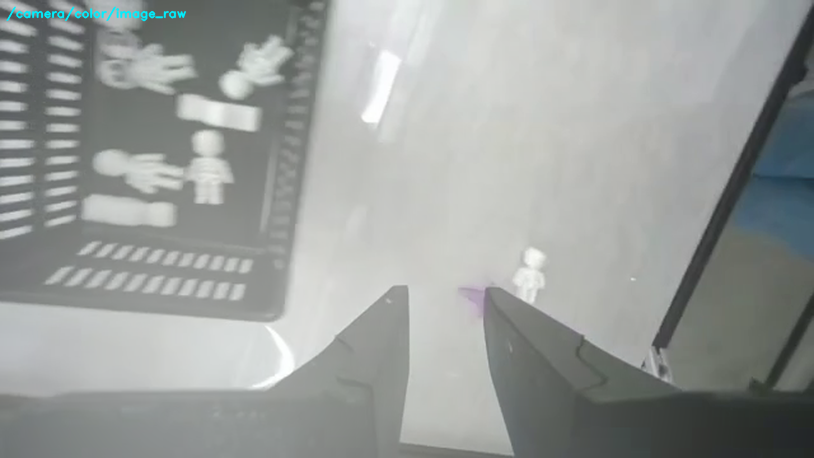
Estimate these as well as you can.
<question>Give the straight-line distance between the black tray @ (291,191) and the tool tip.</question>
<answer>9.4 cm away.</answer>
